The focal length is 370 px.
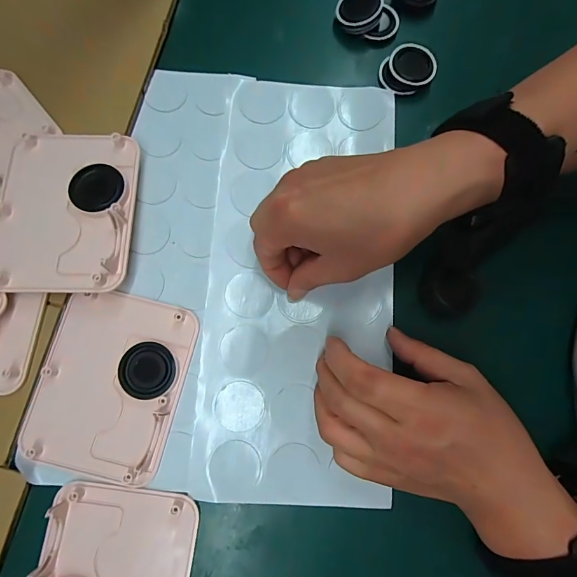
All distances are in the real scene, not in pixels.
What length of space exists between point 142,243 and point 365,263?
17.3 centimetres

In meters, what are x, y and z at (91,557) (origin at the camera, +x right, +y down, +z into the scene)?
(-0.129, 0.176, 0.231)

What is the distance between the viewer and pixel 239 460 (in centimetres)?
25.1

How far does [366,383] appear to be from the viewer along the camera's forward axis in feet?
0.692

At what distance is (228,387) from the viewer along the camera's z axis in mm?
264

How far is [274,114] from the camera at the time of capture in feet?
1.053

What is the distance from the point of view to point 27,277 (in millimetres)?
259

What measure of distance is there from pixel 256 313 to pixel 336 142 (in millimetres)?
158

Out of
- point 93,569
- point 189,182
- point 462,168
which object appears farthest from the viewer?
point 189,182

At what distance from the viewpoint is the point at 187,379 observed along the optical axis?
0.870 ft

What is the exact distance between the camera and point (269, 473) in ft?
0.819

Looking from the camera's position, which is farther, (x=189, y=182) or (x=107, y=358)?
(x=189, y=182)

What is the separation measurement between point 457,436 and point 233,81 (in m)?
0.316

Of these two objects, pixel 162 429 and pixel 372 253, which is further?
pixel 162 429

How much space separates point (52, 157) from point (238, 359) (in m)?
0.209

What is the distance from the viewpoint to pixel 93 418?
252mm

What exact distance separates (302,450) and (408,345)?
104 millimetres

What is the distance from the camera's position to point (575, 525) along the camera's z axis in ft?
0.648

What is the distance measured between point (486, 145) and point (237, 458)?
0.244 metres

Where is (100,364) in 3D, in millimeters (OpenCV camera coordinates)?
(-134, 55, 262)

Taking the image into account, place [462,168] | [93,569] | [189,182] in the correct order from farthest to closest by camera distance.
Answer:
1. [189,182]
2. [93,569]
3. [462,168]

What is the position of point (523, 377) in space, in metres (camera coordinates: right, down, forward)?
(0.172, 0.066, 0.268)

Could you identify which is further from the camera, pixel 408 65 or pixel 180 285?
pixel 408 65
